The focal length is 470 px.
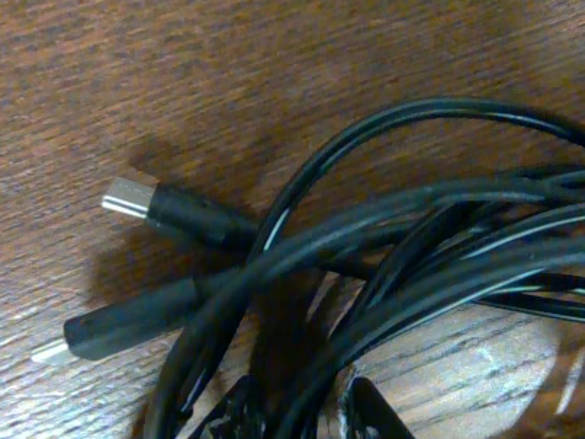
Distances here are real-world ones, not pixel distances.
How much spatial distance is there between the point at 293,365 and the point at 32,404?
0.170ft

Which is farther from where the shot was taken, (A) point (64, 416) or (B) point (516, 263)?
(A) point (64, 416)

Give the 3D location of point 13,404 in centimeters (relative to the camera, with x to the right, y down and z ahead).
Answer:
(-5.5, 3.6, 9.3)

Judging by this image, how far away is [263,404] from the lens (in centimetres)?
9.3

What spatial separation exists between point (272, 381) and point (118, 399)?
3.1 cm

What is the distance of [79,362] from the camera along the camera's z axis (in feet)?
0.30

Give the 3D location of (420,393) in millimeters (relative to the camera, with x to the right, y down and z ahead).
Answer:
(28, 38, 101)

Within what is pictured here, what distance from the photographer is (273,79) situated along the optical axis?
0.09 meters

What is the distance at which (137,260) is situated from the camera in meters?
0.09

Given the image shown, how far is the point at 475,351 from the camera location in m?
0.10

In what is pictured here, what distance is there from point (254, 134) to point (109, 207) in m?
0.03

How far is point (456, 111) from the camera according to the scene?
8.9 centimetres

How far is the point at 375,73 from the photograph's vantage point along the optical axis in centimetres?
8.9

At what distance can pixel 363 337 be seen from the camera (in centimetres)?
7.7

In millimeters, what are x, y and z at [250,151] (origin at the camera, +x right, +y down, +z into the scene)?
(-8, -13, 90)

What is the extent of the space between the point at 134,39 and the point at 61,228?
0.120ft

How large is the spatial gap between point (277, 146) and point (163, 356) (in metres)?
0.05

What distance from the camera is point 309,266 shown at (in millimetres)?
88

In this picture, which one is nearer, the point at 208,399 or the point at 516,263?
the point at 516,263

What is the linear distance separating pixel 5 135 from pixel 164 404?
56mm
